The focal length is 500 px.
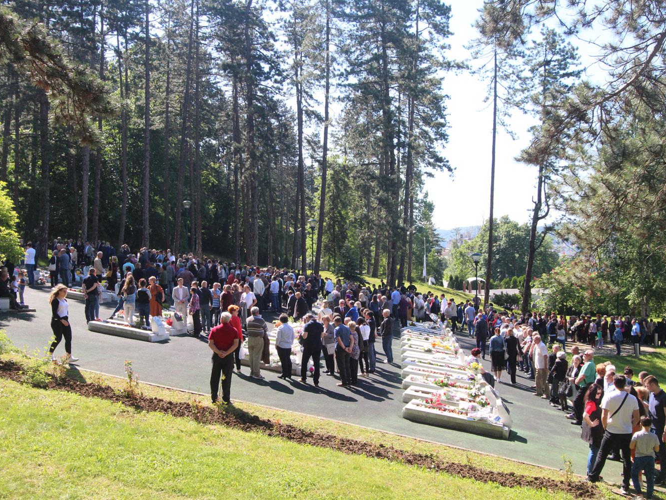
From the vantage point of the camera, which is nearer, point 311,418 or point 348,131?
point 311,418

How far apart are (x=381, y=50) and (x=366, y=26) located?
1.65 metres

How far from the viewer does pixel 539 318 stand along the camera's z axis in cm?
2491

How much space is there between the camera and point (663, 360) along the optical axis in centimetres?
2227

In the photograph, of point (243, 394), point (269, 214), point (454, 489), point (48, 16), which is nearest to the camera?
point (454, 489)

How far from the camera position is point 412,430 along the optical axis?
9182 mm

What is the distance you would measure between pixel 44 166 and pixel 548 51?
27249 mm

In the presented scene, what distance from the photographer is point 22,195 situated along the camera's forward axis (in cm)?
3386

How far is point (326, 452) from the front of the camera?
7.27 meters

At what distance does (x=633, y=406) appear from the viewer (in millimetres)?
7515

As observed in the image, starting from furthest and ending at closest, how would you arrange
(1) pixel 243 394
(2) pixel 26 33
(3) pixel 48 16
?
(3) pixel 48 16 → (1) pixel 243 394 → (2) pixel 26 33

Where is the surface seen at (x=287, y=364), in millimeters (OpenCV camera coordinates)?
(-1036, 2608, 11556)

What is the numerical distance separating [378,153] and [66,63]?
25234 mm

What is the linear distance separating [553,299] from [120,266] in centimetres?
2656

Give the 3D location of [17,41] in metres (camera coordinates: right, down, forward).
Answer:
(-4.89, -3.23, 7.95)

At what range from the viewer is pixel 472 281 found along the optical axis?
65585mm

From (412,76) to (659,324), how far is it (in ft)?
62.0

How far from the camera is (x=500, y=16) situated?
369 inches

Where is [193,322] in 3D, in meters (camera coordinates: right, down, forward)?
(-4.22, 2.20, 15.36)

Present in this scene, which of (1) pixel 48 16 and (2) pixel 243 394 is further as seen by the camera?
(1) pixel 48 16

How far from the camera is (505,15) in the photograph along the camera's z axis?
9313 mm

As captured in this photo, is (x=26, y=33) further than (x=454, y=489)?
Yes

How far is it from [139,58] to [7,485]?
32.7 m
